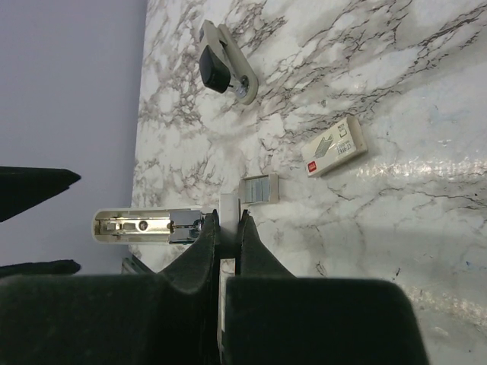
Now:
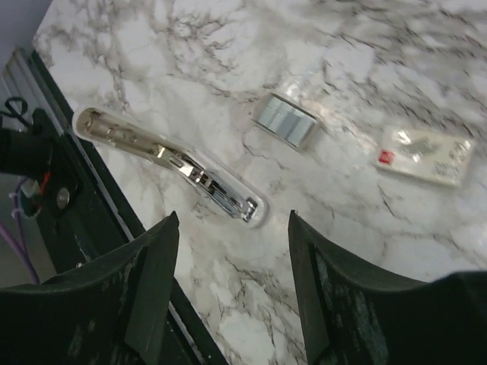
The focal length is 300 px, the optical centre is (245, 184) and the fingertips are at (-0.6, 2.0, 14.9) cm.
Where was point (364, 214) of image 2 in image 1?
[333, 213]
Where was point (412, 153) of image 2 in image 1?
[323, 152]
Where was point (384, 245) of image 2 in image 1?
[357, 225]
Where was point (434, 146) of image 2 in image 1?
[330, 138]
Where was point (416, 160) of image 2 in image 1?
[326, 154]
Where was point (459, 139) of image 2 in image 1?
[339, 123]
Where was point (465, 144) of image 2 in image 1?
[342, 123]
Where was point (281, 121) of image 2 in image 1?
[255, 192]
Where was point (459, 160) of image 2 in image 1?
[345, 135]
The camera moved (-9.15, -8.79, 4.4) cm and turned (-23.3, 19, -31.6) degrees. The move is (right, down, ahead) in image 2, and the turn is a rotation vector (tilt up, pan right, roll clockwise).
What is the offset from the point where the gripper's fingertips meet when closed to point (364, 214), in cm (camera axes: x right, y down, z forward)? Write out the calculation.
Same point in image 1: (333, 213)
Lens distortion: small
With the camera's turn undone = (333, 213) rotated by (23.3, -19, 31.6) degrees = (241, 109)
Parallax in x = 241 - 364 = -123 px
Pixels from centre = 241 - 245 = -4 px
Depth = (focal length * move right - pixels from centre * move ahead) / parallax = (300 * (-9.15) - (-4) * 4.4) / (-123) = (-2745 - (-17.6)) / (-123) = -2727.4 / (-123) = 22.2 cm
Right of the camera: about 8.9 cm
Down from the camera: about 2.3 cm
Offset = (right, down, depth) - fingertips = (8.9, 2.3, 22.2) - (-0.6, 2.0, 14.9) = (9.5, 0.3, 7.3) cm
Would closing now pinch that exact spot? no
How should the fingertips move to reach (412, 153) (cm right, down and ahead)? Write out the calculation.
Same point in image 1: (323, 152)
Lens distortion: small
With the camera's turn undone = (323, 152) rotated by (23.3, -19, 31.6) degrees = (269, 49)
Parallax in x = 269 - 412 = -143 px
Pixels from centre = 269 - 245 = 24 px
Depth = (focal length * move right - pixels from centre * move ahead) / parallax = (300 * (-9.15) - 24 * 4.4) / (-143) = (-2745 - 105.6) / (-143) = -2850.6 / (-143) = 19.9 cm
Right of the camera = (x - centre x) * depth / focal length = (412 - 245) * 19.9 / 300 = 11.1 cm
Down from the camera = (y - centre y) * depth / focal length = (153 - 184) * 19.9 / 300 = -2.1 cm
Offset = (right, down, depth) - fingertips = (11.1, -2.1, 19.9) - (-0.6, 2.0, 14.9) = (11.7, -4.1, 5.0) cm
Would closing now pinch that exact spot? no
